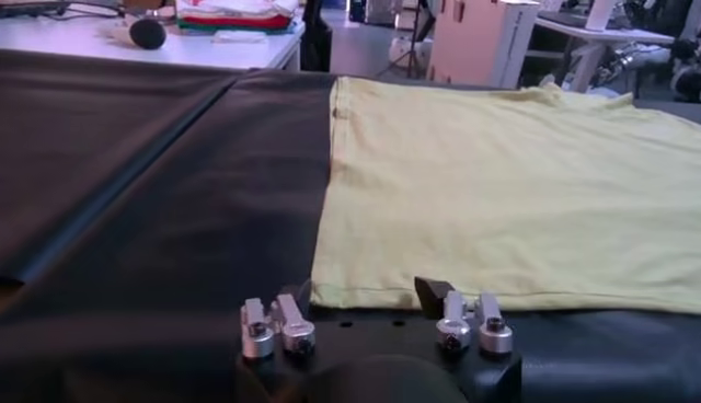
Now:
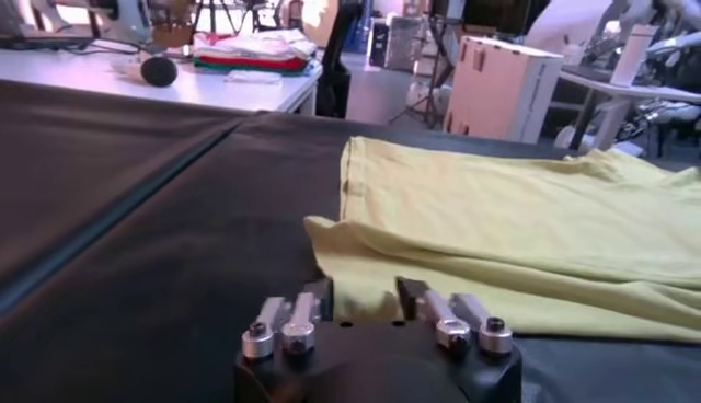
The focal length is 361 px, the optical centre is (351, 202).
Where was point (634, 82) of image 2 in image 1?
[608, 26]
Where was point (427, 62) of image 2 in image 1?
[408, 16]
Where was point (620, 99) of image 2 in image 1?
[593, 43]
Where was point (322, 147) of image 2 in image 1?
[314, 98]
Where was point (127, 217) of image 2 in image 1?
[155, 162]
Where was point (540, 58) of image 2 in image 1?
[517, 5]
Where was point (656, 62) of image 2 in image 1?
[634, 5]
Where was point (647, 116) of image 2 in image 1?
[623, 60]
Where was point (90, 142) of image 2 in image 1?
[101, 103]
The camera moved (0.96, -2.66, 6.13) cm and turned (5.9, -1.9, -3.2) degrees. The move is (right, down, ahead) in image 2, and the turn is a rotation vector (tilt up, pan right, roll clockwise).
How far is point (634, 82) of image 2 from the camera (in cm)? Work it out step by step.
Match in image 1: (608, 26)
Lens distortion: small
Corrected for the turn = (608, 26) rotated by (-5.9, 1.9, 3.2) degrees = (624, 81)
Shift in x = 624 - 634 = -10 px
Pixels from centre = 624 - 351 = 273 px
Depth = (focal length · move right - pixels from centre · move ahead) / shift = (361 · 0.96 - 273 · 6.13) / (-10) = (346.56 - 1673.49) / (-10) = -1326.93 / (-10) = 132.7 cm
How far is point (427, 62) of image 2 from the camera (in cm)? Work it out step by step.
Match in image 1: (408, 16)
Lens distortion: small
Corrected for the turn = (408, 16) rotated by (-5.9, 1.9, 3.2) degrees = (426, 63)
Shift in x = 426 - 427 = -1 px, too small to triangulate
Depth by eye ≈ 499.7 cm
